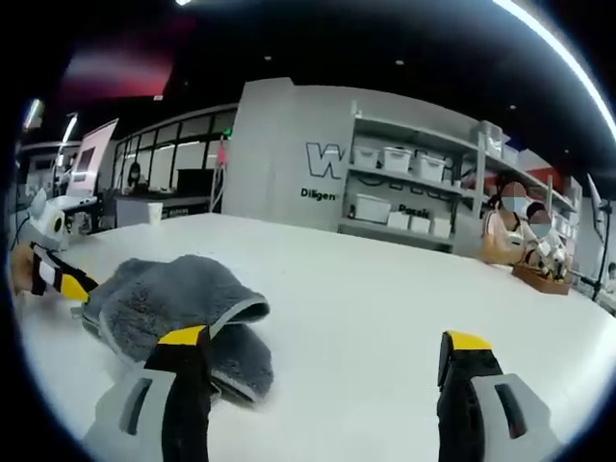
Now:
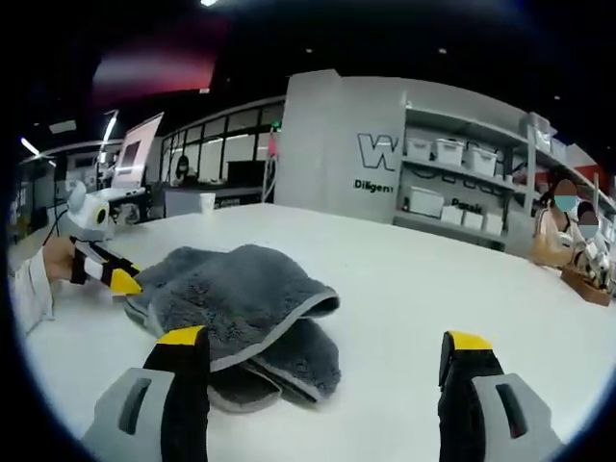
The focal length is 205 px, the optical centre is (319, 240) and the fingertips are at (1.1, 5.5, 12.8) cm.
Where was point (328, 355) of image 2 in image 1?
[260, 357]
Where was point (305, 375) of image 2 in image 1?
[239, 376]
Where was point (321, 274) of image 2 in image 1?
[257, 282]
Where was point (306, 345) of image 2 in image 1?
[238, 347]
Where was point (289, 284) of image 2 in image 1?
[219, 291]
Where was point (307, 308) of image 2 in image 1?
[234, 313]
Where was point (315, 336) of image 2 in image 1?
[247, 339]
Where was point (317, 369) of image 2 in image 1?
[248, 369]
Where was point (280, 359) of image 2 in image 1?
[215, 361]
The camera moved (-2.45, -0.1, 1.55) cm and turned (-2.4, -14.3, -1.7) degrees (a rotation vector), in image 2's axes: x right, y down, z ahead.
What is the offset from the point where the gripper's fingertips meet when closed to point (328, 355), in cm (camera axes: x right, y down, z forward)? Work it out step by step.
In image 1: (260, 357)
Lens distortion: too large to triangulate
Estimated depth: about 15.8 cm
Right of the camera: about 0.8 cm
Down from the camera: about 10.1 cm
Offset = (right, down, depth) - fingertips = (0.8, 10.1, 15.8) - (1.1, 5.5, 12.8) = (-0.3, 4.6, 3.0) cm
If I closed now, would that point be between the fingertips? no
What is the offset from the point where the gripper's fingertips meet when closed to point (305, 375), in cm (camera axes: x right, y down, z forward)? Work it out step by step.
In image 1: (239, 376)
Lens distortion: too large to triangulate
Estimated depth: about 13.4 cm
Right of the camera: about -1.1 cm
Down from the camera: about 10.6 cm
Offset = (right, down, depth) - fingertips = (-1.1, 10.6, 13.4) - (1.1, 5.5, 12.8) = (-2.2, 5.1, 0.6) cm
If I closed now, would that point be between the fingertips? no
